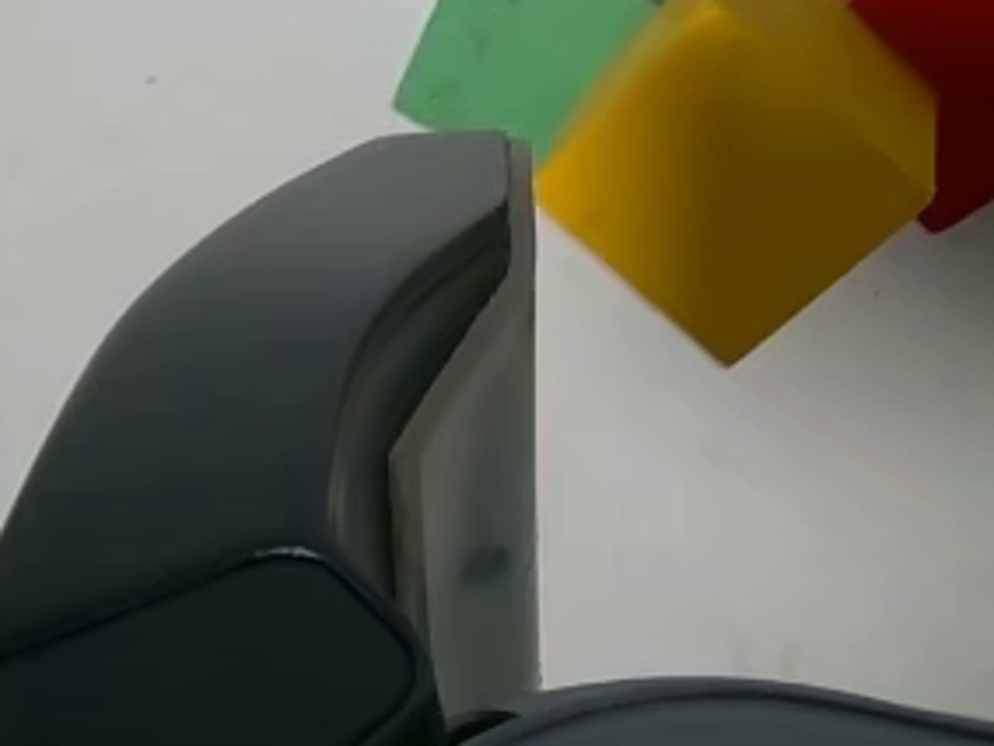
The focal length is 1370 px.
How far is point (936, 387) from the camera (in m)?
0.28
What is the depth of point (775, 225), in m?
0.19
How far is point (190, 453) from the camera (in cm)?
8.4
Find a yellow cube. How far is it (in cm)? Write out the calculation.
Position in the image: (754, 145)
Endpoints: (624, 275), (866, 32)
Span in the image = sqrt((866 - 624)^2 + (275 - 32)^2) = 343 px
Real span ≈ 5.0 cm
Depth = focal length * real span / span in the image = 1370 * 5.0 / 343 = 20.0 cm
